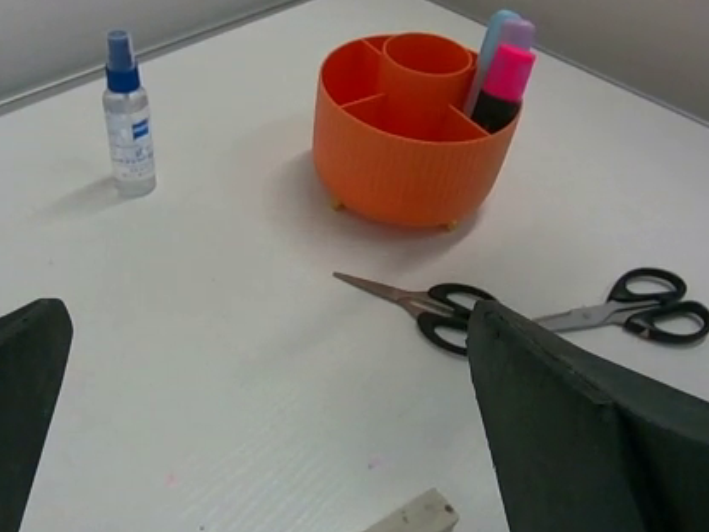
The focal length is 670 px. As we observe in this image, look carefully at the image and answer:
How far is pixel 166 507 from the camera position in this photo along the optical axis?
33.9cm

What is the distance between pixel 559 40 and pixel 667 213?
1.111ft

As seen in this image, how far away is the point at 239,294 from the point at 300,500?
0.147 m

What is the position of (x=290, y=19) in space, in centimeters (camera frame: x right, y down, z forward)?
(-7.2, -27.6, 73.4)

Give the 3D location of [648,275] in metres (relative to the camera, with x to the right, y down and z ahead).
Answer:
(0.213, 0.006, 0.506)

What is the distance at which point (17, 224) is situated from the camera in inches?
18.13

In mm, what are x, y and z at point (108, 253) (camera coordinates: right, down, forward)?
(-173, -9, 453)

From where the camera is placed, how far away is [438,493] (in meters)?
0.356

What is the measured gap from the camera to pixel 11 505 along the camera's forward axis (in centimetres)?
11.7

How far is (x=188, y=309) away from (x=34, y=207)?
0.154 meters

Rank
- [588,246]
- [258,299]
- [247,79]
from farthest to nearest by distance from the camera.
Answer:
[247,79]
[588,246]
[258,299]

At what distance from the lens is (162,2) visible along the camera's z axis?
2.258 feet

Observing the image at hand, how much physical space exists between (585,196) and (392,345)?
0.241 m

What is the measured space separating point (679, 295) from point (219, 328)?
324mm

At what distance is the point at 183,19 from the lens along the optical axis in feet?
2.358

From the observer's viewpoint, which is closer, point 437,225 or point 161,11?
point 437,225

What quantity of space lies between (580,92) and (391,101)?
12.17 inches

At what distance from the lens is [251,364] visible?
407mm

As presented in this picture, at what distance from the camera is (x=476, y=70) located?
48.2 cm

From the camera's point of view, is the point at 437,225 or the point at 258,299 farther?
the point at 437,225

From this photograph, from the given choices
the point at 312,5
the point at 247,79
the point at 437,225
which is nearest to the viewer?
the point at 437,225

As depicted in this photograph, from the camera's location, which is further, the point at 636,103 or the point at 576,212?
the point at 636,103

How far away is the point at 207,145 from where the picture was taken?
1.813 ft
